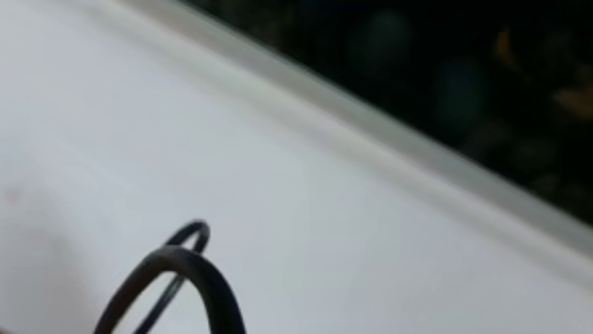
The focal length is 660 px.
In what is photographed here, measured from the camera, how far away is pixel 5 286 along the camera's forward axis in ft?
2.015

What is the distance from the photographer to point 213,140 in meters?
0.515

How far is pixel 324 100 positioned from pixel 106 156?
0.185 meters

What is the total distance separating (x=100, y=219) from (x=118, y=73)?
0.456 ft

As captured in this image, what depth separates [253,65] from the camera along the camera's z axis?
0.500 meters

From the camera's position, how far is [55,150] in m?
0.536

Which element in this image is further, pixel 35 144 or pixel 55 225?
pixel 55 225

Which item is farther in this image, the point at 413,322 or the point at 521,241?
the point at 413,322

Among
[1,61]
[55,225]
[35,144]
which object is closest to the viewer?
[1,61]

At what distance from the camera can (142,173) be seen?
536 millimetres

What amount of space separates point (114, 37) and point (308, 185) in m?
0.188

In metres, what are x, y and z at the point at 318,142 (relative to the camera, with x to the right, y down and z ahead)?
(0.016, -0.019, 0.508)

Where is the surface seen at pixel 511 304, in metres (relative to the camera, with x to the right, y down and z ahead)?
(0.174, 0.113, 0.554)

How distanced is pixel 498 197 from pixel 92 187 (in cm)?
33.5

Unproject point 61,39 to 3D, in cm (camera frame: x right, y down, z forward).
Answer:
(-18.0, -9.7, 48.9)

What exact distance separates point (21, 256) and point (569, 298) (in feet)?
1.569

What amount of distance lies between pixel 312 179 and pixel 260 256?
89mm

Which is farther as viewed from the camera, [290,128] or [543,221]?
[543,221]

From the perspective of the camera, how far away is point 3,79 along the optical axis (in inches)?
20.09

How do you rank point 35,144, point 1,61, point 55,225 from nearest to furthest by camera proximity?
point 1,61, point 35,144, point 55,225

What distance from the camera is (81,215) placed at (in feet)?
1.850

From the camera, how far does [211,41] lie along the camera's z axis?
495mm

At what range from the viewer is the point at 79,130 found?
1.720 ft
